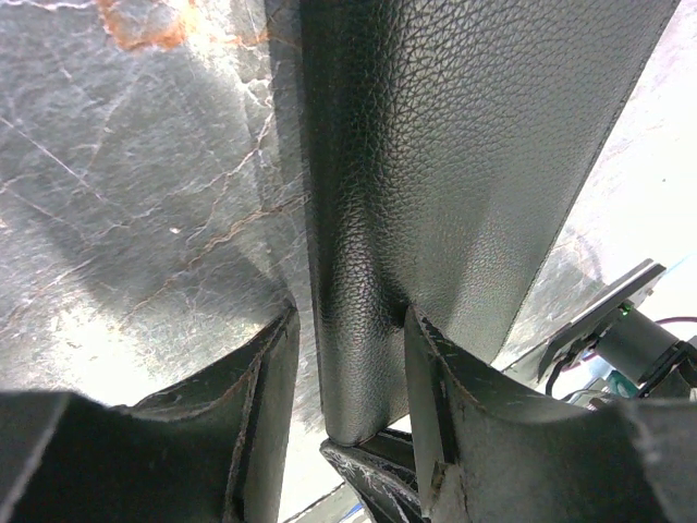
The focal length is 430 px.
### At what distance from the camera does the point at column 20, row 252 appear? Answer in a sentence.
The estimated depth of the point at column 20, row 252 from the camera is 8.7 cm.

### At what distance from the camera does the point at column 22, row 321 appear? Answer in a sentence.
The estimated depth of the point at column 22, row 321 from the camera is 9.5 cm.

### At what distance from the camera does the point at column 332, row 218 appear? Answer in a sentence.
The estimated depth of the point at column 332, row 218 from the camera is 11.7 cm.

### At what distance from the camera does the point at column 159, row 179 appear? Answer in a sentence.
The estimated depth of the point at column 159, row 179 from the camera is 9.4 cm.

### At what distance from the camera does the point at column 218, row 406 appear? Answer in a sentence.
The estimated depth of the point at column 218, row 406 from the camera is 6.8 cm.

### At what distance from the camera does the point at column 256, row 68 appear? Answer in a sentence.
The estimated depth of the point at column 256, row 68 from the camera is 9.2 cm.

